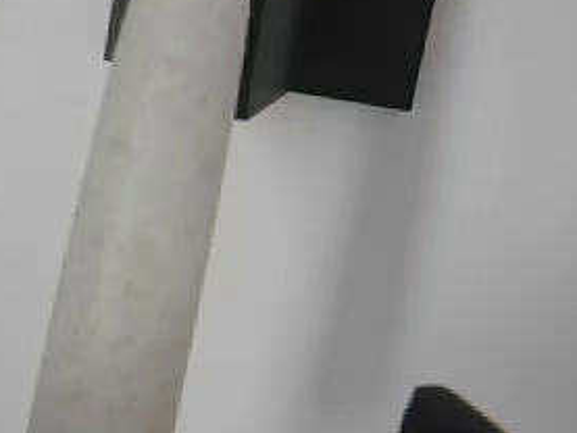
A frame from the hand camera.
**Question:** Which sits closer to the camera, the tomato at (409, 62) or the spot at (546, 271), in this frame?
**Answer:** I don't see any tomato in this image.

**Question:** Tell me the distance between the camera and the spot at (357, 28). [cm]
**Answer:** Around 25.1 centimeters.

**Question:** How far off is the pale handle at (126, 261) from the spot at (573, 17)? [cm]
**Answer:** The distance is about 16.2 centimeters.

